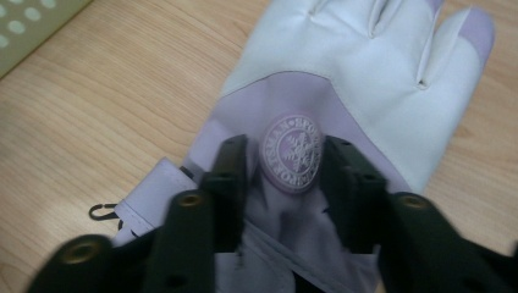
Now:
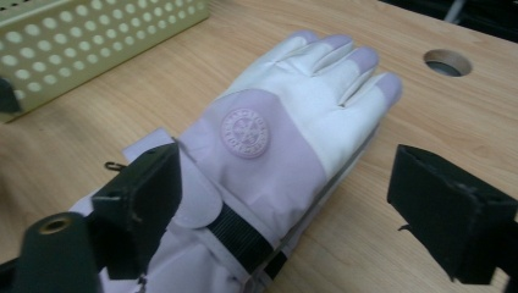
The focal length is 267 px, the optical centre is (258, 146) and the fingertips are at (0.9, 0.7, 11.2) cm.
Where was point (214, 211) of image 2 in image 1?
[285, 292]
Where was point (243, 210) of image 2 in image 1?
[322, 280]
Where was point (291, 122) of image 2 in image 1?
[350, 118]
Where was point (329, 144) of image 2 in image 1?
[412, 151]
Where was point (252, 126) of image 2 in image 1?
[305, 141]
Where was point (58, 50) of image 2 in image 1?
out of view
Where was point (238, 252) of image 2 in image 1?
out of view
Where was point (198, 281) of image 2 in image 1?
out of view
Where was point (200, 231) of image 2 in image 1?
out of view
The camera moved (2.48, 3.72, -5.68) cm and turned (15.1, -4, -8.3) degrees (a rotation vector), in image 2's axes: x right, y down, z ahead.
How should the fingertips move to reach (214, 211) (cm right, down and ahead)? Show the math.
Same point in image 1: (285, 292)
Lens distortion: small
With the camera's turn undone = (285, 292) rotated by (-15.1, 4, 8.3) degrees = (280, 408)
Disparity in y = 408 - 211 = 197 px
Pixels from centre = 408 - 146 = 262 px
Depth = (focal length × move down - pixels from centre × move ahead) / disparity = (267 × 3.72 - 262 × (-5.68)) / 197 = (993.24 - (-1488.16)) / 197 = 2481.4 / 197 = 12.6 cm
Right of the camera = (x - centre x) × depth / focal length = (214 - 258) × 12.6 / 267 = -2.1 cm
Down from the camera = (y - centre y) × depth / focal length = (211 - 146) × 12.6 / 267 = 3.1 cm
From the fingertips = (right, down, depth) - fingertips = (-2.1, 3.1, 12.6) - (0.9, 0.7, 11.2) = (-3.0, 2.4, 1.4) cm
Between the fingers? no
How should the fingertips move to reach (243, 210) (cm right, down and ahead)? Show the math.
Same point in image 1: (322, 280)
Lens distortion: small
With the camera's turn undone = (322, 280) rotated by (-15.1, 4, 8.3) degrees = (327, 400)
Disparity in y = 400 - 210 = 190 px
Pixels from centre = 400 - 146 = 254 px
Depth = (focal length × move down - pixels from centre × move ahead) / disparity = (267 × 3.72 - 254 × (-5.68)) / 190 = (993.24 - (-1442.72)) / 190 = 2435.96 / 190 = 12.8 cm
Right of the camera = (x - centre x) × depth / focal length = (243 - 258) × 12.8 / 267 = -0.7 cm
Down from the camera = (y - centre y) × depth / focal length = (210 - 146) × 12.8 / 267 = 3.1 cm
From the fingertips = (right, down, depth) - fingertips = (-0.7, 3.1, 12.8) - (0.9, 0.7, 11.2) = (-1.6, 2.4, 1.6) cm
Between the fingers? no
